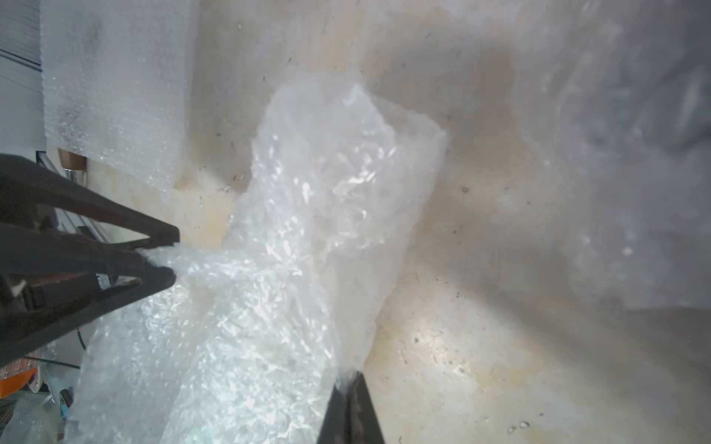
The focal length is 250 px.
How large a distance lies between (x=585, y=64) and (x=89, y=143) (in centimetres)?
51.6

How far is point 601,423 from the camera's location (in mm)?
110

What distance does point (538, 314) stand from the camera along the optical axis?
4.62 inches

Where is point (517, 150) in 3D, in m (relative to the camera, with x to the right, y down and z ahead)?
(0.076, -0.034, 0.114)

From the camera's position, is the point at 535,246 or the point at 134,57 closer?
the point at 535,246

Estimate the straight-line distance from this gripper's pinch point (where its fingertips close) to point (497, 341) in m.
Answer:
0.081

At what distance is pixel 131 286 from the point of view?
127 mm

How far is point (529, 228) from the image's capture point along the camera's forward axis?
11.5 cm

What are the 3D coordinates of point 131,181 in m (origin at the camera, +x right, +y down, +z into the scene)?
(-0.266, -0.056, 0.301)

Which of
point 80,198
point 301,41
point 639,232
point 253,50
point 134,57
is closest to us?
point 639,232

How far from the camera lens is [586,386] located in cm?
11.1

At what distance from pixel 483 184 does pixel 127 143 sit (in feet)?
1.246

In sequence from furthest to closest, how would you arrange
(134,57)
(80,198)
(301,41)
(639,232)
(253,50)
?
1. (134,57)
2. (253,50)
3. (301,41)
4. (80,198)
5. (639,232)

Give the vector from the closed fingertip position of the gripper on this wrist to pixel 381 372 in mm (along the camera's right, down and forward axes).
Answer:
(19, 35, 67)

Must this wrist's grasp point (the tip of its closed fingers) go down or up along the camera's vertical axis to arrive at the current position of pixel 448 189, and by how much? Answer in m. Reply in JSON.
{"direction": "up", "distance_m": 0.071}

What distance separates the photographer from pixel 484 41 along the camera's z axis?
0.115m

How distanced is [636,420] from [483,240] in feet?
0.297

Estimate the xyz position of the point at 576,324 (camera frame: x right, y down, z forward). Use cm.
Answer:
(10.0, 3.9, 11.1)

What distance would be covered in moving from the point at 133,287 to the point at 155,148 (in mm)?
205

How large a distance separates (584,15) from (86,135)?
522 mm

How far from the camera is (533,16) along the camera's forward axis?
0.348ft

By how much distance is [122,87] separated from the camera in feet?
0.938

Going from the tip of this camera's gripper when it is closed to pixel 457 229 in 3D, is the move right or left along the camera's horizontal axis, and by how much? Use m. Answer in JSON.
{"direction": "right", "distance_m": 0.055}

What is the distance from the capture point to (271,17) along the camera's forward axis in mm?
173

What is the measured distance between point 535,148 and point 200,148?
0.833 feet

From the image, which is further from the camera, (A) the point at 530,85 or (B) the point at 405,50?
(B) the point at 405,50

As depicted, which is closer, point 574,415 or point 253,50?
point 574,415
